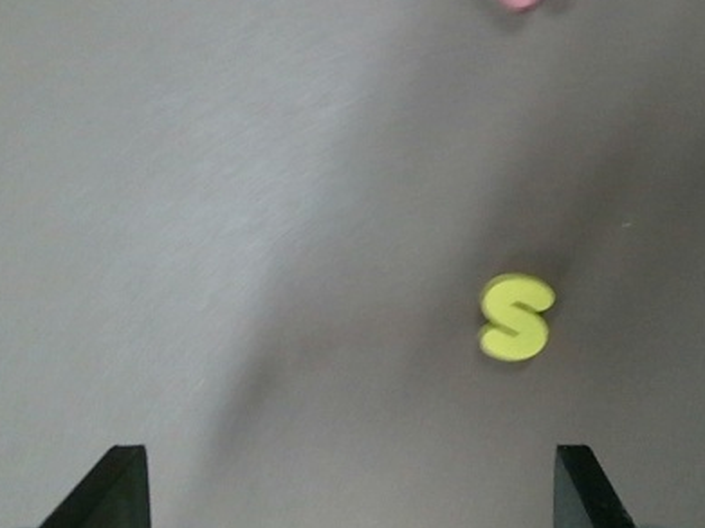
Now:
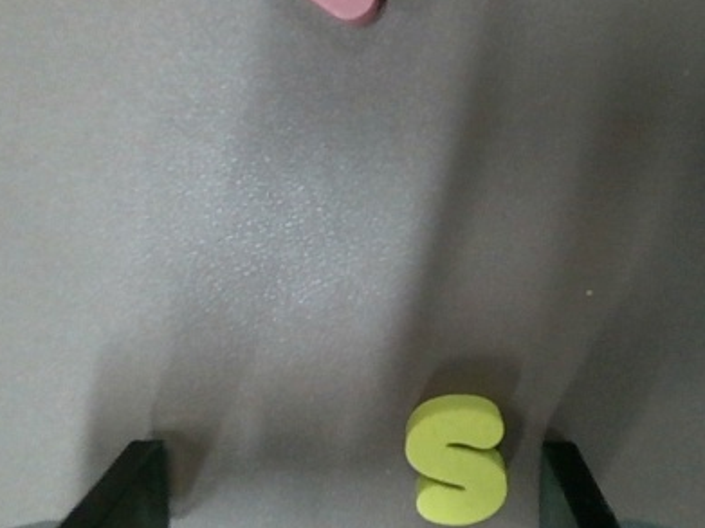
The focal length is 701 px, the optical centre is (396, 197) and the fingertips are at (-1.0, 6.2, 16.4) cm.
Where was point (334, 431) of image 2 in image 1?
[423, 294]
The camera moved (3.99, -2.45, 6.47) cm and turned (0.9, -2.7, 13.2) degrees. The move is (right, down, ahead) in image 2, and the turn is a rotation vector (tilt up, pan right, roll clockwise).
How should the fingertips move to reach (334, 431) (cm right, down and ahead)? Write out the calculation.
Match in image 1: (423, 294)
Lens distortion: small
With the camera's turn undone = (423, 294) rotated by (-0.9, 2.7, -13.2) degrees = (479, 293)
Parallax in x = 479 - 334 = 145 px
Pixels from centre = 479 - 396 = 83 px
Depth = (focal length × move right - pixels from centre × move ahead) / parallax = (701 × 3.99 - 83 × 6.47) / 145 = (2796.99 - 537.01) / 145 = 2259.98 / 145 = 15.6 cm
Right of the camera = (x - centre x) × depth / focal length = (334 - 396) × 15.6 / 701 = -1.4 cm
Down from the camera = (y - centre y) × depth / focal length = (431 - 197) × 15.6 / 701 = 5.2 cm
Offset = (right, down, depth) - fingertips = (-1.4, 5.2, 15.6) - (-1.0, 6.2, 16.4) = (-0.4, -1.0, -0.8) cm
Between the fingers? maybe
